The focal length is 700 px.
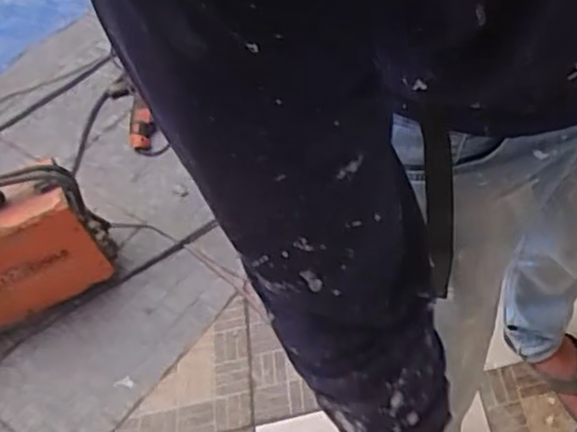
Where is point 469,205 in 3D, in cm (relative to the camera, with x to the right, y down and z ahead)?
(15.4, -0.9, 57.6)

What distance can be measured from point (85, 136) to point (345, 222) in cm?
152.0

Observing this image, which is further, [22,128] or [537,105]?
[22,128]

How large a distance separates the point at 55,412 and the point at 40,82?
0.916 metres

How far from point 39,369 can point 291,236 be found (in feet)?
3.946

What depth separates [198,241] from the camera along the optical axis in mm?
1516

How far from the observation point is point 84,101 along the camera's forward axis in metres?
1.862

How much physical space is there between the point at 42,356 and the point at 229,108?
1.295 m

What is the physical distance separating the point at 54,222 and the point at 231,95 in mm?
1175

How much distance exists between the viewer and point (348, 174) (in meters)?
0.339

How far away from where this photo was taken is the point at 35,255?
1.380 m

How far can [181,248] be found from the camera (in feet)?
5.000

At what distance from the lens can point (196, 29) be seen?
0.248 meters

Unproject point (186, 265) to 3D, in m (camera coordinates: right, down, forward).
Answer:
(-0.198, 0.099, 1.493)

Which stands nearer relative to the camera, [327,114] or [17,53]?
[327,114]

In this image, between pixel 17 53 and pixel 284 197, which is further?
pixel 17 53

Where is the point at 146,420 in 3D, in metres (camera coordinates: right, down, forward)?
(-0.238, 0.356, 1.314)

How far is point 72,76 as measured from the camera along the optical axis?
6.349 feet

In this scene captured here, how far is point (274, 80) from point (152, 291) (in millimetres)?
1262

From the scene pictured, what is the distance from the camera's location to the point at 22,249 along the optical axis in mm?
1373

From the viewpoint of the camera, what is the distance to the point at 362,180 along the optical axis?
0.348 metres

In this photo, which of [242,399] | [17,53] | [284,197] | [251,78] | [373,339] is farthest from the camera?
[17,53]

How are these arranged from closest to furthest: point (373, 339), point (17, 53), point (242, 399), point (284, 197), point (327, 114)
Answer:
point (327, 114), point (284, 197), point (373, 339), point (242, 399), point (17, 53)
